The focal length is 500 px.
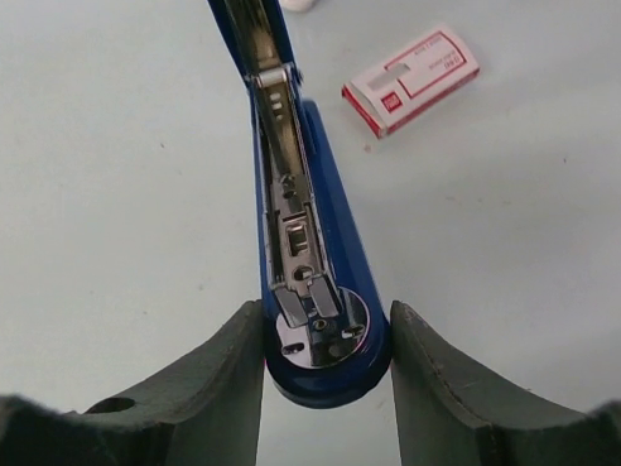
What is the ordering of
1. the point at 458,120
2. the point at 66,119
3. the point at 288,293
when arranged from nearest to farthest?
the point at 288,293, the point at 458,120, the point at 66,119

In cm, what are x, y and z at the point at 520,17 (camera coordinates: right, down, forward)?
(13.4, -13.8, 31.4)

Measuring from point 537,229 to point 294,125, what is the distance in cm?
17.7

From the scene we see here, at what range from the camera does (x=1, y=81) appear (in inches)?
13.05

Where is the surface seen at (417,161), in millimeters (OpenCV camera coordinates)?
(62, -42, 287)

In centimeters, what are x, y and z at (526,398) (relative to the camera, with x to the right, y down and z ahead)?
(3.5, 2.7, 7.7)

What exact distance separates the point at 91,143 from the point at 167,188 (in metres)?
0.060

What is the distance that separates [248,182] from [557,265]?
0.179 metres

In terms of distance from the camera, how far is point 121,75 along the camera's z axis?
32.5 cm

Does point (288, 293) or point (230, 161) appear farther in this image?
point (230, 161)

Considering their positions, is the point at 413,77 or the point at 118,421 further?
the point at 413,77

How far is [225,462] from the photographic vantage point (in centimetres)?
7.8

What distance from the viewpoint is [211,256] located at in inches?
10.98

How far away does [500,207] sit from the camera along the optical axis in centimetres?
27.4

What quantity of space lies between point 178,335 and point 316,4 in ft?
0.743

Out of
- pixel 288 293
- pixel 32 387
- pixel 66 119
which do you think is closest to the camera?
pixel 288 293

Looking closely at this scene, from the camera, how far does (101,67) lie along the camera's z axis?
1.075ft

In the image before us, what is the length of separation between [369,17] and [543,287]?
0.656 ft

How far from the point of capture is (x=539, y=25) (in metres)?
0.310

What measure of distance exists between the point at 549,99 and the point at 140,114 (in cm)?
25.0

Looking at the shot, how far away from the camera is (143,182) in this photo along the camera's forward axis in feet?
0.979

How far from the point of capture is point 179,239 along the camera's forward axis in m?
0.284
